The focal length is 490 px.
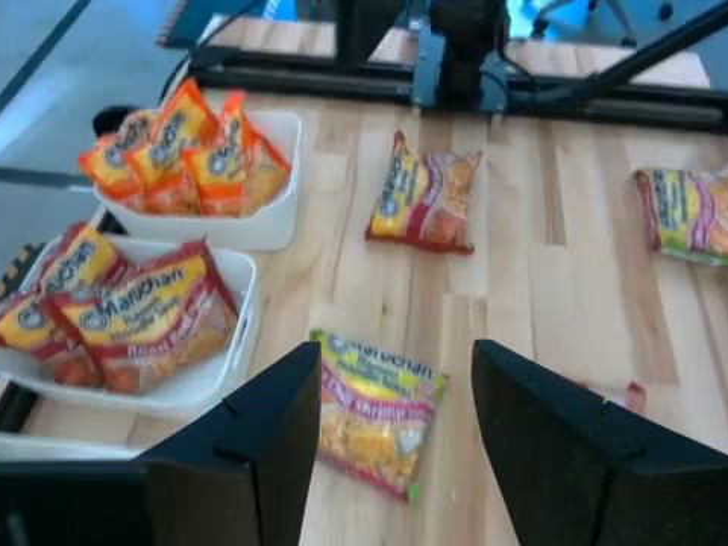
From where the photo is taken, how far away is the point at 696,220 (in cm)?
52.4

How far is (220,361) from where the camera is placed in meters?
0.449

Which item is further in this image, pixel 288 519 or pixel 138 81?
pixel 138 81

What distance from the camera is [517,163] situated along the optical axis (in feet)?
2.037

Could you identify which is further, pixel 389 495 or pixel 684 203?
pixel 684 203

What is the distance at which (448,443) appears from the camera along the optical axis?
0.422 meters

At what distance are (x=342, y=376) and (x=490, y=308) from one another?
0.572ft

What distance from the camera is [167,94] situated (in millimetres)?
672

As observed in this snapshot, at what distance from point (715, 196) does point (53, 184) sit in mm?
1902

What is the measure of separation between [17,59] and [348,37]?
248.6 centimetres

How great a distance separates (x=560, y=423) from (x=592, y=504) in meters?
0.011

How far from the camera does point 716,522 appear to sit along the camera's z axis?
1.75 inches

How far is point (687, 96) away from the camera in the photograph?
66.2 centimetres

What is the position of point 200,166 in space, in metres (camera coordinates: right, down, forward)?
(-0.155, -0.101, 0.461)

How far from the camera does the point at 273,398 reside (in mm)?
76

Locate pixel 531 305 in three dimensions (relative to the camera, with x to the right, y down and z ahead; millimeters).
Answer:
(169, 33, 502)

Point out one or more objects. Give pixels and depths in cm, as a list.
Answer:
- pink-trimmed packet (376, 410): 40.6 cm

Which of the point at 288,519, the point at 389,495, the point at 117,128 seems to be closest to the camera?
the point at 288,519
